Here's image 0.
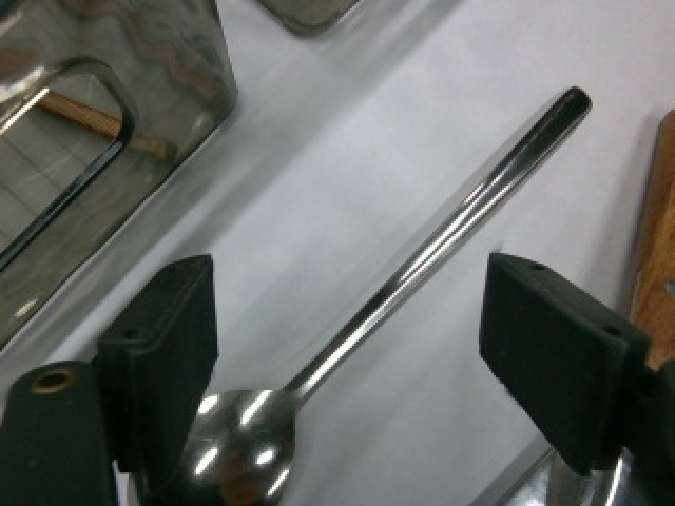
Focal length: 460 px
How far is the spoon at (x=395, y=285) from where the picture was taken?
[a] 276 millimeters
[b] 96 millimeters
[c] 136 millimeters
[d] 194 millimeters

c

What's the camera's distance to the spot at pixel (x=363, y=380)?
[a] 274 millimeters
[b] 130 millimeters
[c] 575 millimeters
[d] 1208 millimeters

b

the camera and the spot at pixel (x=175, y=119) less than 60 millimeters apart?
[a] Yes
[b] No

b

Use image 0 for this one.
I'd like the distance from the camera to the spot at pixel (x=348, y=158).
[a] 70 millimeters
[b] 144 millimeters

b

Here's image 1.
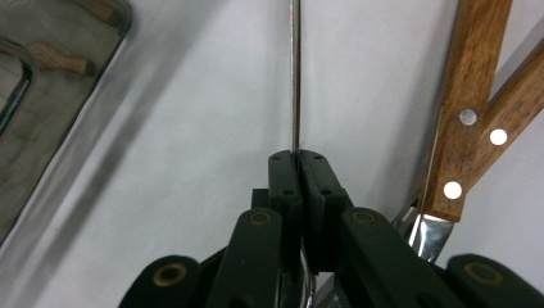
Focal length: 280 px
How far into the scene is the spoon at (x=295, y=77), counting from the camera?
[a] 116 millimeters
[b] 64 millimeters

a

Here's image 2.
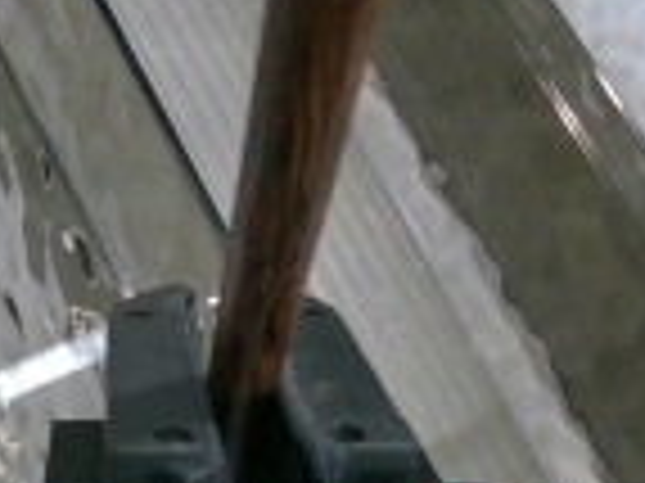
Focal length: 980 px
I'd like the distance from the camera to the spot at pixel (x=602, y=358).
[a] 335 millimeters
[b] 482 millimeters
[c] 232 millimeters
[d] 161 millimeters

a

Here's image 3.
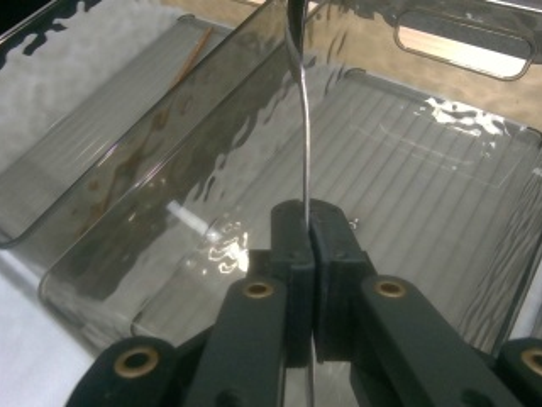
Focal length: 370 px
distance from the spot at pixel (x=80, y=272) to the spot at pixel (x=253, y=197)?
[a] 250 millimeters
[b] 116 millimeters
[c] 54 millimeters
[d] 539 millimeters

b

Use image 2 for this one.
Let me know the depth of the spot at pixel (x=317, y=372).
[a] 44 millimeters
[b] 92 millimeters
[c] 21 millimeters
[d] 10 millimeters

b

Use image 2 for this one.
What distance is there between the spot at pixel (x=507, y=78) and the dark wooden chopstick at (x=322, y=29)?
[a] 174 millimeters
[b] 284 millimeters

b

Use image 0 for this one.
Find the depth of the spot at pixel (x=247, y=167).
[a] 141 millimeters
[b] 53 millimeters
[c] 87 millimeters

a

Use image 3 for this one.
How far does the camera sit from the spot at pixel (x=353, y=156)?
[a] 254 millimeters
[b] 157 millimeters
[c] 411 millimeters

a

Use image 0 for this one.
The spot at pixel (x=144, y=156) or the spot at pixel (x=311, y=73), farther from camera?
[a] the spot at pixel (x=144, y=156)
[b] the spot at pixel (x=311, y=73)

b

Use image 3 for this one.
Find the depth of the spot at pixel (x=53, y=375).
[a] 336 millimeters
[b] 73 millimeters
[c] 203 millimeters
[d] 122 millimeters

c

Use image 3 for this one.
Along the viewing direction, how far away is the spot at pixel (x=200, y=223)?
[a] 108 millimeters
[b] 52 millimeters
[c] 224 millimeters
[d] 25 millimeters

c

